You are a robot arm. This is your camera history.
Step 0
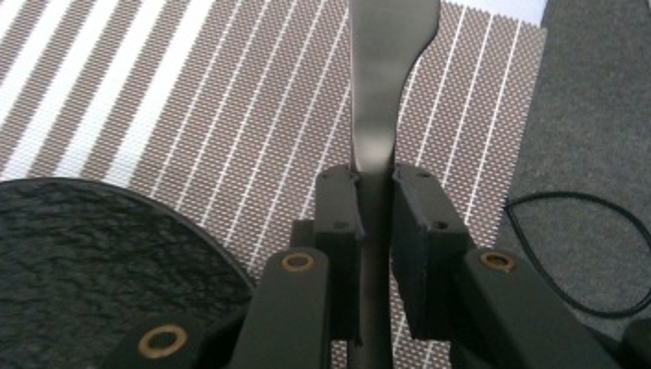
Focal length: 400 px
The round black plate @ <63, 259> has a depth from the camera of 15.1 centimeters.
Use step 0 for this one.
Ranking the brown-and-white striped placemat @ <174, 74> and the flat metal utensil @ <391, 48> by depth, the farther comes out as the brown-and-white striped placemat.
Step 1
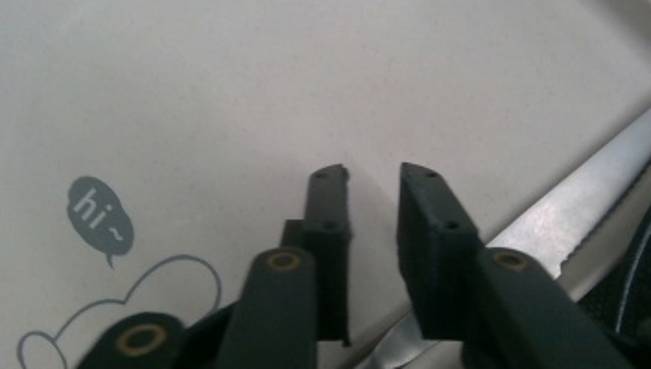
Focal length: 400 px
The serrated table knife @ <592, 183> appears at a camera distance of 12.5 centimeters.
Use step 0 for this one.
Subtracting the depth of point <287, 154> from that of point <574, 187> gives 65.1 centimeters.
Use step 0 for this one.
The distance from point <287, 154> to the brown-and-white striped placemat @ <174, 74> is 6.6 centimeters.
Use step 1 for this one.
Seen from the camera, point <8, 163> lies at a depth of 15.2 centimeters.
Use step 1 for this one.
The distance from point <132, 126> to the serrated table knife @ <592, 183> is 15.9 centimeters.
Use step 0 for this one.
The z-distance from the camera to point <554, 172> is 83.3 centimeters.
